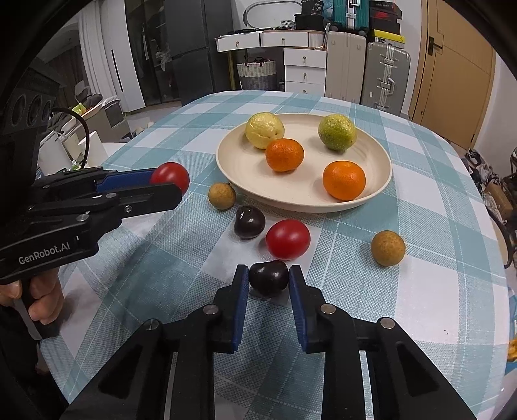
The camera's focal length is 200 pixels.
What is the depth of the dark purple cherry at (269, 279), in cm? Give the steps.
Physical size: about 2.3 cm
Edge pixels: (266, 261), (272, 297)
Size in the image = sqrt((272 - 266)^2 + (297 - 261)^2) = 36 px
Depth = focal length * physical size / size in the image = 200 * 2.3 / 36 = 12.8 cm
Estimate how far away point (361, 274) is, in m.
0.136
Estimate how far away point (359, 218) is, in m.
0.170
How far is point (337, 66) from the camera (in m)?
1.297
